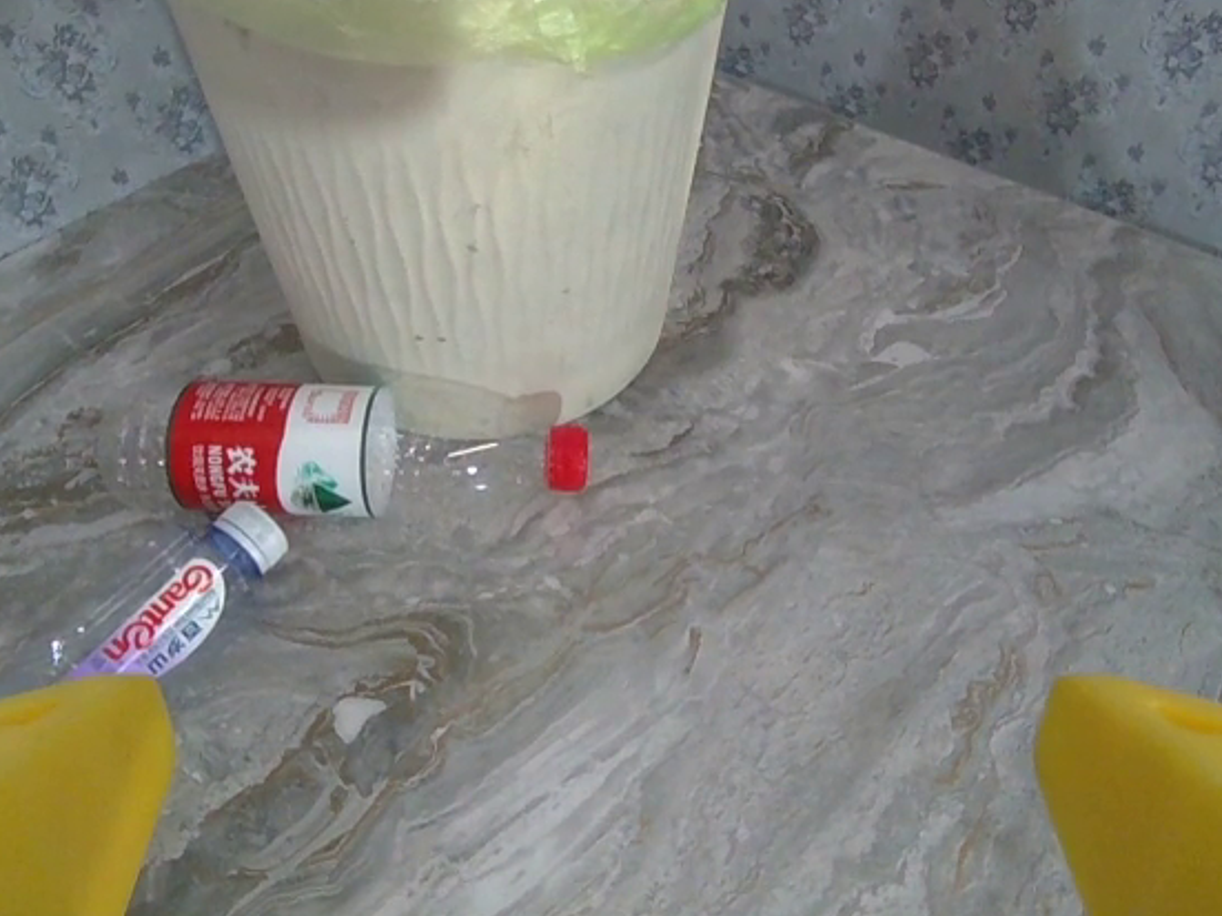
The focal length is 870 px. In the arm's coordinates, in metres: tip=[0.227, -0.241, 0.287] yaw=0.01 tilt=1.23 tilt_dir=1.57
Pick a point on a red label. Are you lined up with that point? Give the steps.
Red label: pixel (227, 424)
Spot straight below the gripper: below the image
Offset right in the image ~ -0.166 m
Offset up in the image ~ 0.225 m
Image right, in the arm's axes = (cos(yaw), sin(yaw)) = (cos(0.01), sin(0.01)) = (1.000, 0.010)
Image up, in the arm's axes = (-sin(yaw), cos(yaw)) = (-0.010, 1.000)
Move = offset right * image right + offset up * image up = -0.166 * (1.000, 0.010) + 0.225 * (-0.010, 1.000) = (-0.168, 0.223) m
New position = tip + move = (0.227, -0.241) + (-0.168, 0.223) = (0.059, -0.018) m
Distance to move = sqrt((-0.168)**2 + 0.223**2) = 0.279 m
Lined up (within 0.02 m)? 0.279 >= 0.02, so no
